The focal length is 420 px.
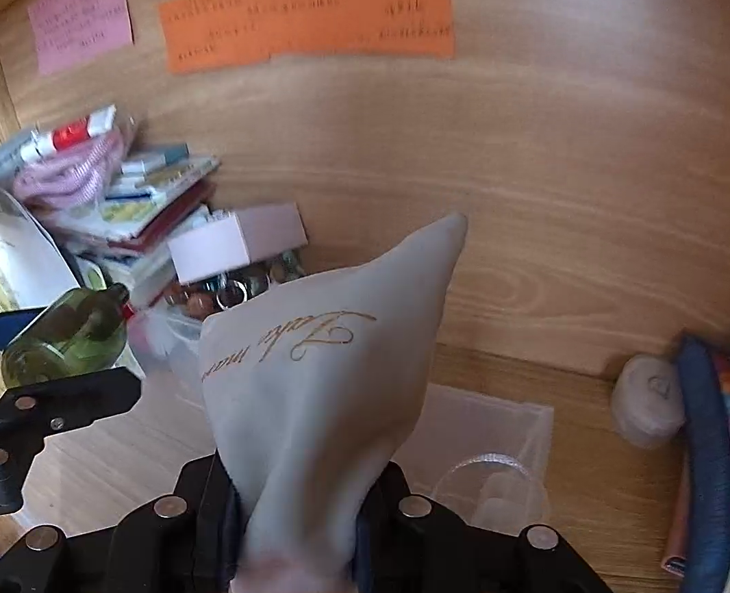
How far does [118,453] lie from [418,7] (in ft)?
1.140

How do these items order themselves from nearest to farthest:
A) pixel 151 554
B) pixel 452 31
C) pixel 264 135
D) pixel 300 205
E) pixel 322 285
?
pixel 151 554, pixel 322 285, pixel 452 31, pixel 264 135, pixel 300 205

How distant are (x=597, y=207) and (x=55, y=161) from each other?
38.6 centimetres

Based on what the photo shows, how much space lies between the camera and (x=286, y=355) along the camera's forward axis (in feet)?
0.290

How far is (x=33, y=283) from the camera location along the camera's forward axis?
0.908 ft

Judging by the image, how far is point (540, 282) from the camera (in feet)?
0.904

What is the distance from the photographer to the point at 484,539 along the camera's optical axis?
7.2cm

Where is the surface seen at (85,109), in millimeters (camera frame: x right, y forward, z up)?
(-253, 308, 186)

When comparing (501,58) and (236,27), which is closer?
(501,58)

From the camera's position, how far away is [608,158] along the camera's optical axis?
0.212 metres

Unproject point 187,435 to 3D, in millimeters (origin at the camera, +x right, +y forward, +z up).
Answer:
(-120, 262, -96)

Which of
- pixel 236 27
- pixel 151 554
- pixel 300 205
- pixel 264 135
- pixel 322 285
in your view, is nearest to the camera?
pixel 151 554

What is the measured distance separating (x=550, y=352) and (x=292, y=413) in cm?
27.2

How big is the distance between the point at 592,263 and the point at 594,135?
0.084 metres

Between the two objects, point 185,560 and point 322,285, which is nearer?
point 185,560

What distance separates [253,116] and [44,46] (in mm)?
253

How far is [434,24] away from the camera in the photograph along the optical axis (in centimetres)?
20.3

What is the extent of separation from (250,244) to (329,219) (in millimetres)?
71

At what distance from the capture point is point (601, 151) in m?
0.212

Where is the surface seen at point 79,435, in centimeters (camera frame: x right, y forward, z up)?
(-21.4, 25.6, -10.5)

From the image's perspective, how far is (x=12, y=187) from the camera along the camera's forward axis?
26.0cm

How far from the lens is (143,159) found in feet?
0.900

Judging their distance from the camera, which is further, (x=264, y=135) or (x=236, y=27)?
(x=264, y=135)
